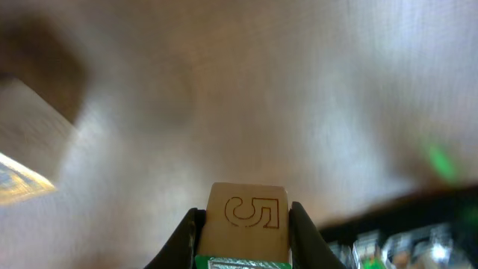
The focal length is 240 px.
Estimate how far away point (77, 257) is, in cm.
22.5
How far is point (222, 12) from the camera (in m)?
0.084
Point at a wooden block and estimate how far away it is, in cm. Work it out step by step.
Location: (244, 234)
Endpoints: (206, 218), (287, 225)
Size in the image = √((287 − 206)² + (225 − 218)²) = 81 px
Actual size ≈ 2.8 cm
Distance from the camera = focal length × actual size ÷ size in the image = 240 × 2.8 ÷ 81 = 8.3 cm
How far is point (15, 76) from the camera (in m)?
0.088
